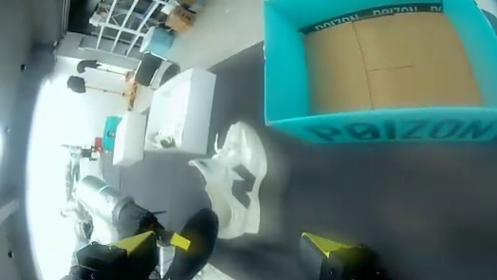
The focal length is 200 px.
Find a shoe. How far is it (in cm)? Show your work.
Pixel: (233, 173)
Edges: (222, 146), (257, 231)
Apparent size = sqrt((257 - 222)**2 + (231 - 146)**2) = 92 px
True size ~ 22.5 cm
Distance = focal length * true size / apparent size = 200 * 22.5 / 92 = 48.9 cm
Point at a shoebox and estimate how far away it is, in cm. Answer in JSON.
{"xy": [383, 52], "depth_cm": 26.4}
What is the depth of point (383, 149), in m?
0.28
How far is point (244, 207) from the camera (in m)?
0.45
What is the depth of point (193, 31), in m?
2.62
